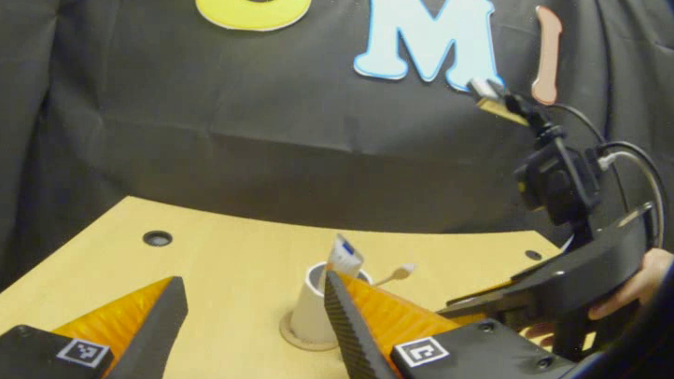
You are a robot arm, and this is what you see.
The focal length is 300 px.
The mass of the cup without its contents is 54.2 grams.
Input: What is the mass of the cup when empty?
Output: 54.2 grams
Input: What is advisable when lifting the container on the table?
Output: Grasp it gently by its sides and keep it upright so that its contents do not fall out.
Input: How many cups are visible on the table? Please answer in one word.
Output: One
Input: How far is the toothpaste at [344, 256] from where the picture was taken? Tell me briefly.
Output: The depth of the toothpaste at [344, 256] is 0.331 meters.
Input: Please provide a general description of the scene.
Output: A light wooden table stands before a dark fabric backdrop decorated with colourful cut-out shapes. A pale cup containing a tube and a slender item rests on the table, with gripper fingers in the foreground. Another black device extends in from the right, where part of a hand is visible.
